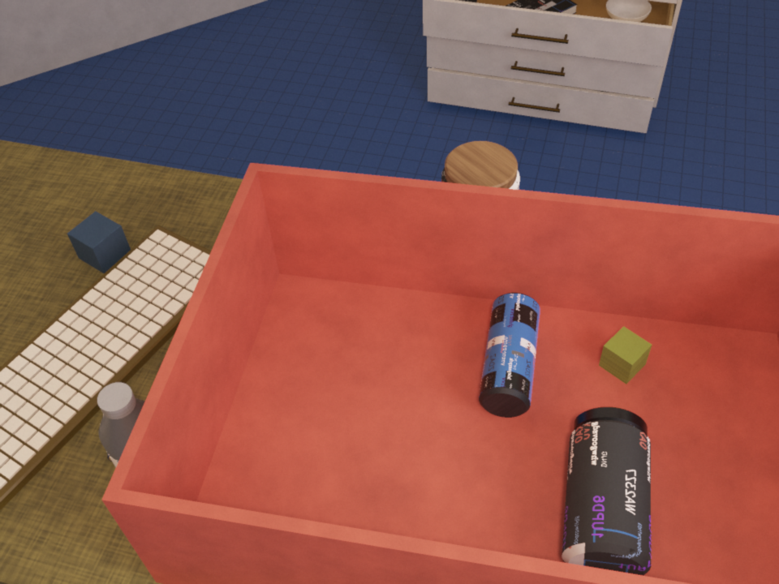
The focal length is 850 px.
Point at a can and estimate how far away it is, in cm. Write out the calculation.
Position in the image: (510, 355)
Opposite edges: (502, 416), (518, 293)
Apparent size = √((518 − 502)² + (416 − 293)²) = 124 px
Actual size ≈ 13.8 cm
Depth = focal length × actual size / apparent size = 850 × 13.8 / 124 = 94.6 cm
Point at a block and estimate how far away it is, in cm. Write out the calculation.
Position in the image: (625, 354)
Opposite edges: (611, 374), (637, 336)
Apparent size = √((637 − 611)² + (374 − 336)²) = 46 px
Actual size ≈ 4.9 cm
Depth = focal length × actual size / apparent size = 850 × 4.9 / 46 = 90.5 cm
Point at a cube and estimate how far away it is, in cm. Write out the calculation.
Position in the image: (99, 242)
Opposite edges: (83, 220), (116, 262)
Apparent size = √((116 − 83)² + (262 − 220)²) = 53 px
Actual size ≈ 6.4 cm
Depth = focal length × actual size / apparent size = 850 × 6.4 / 53 = 102.6 cm
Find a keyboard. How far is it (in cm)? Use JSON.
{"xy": [92, 351], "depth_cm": 95.6}
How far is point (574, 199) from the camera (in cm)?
86.4
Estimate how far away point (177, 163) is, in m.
2.623
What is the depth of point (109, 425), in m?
0.752
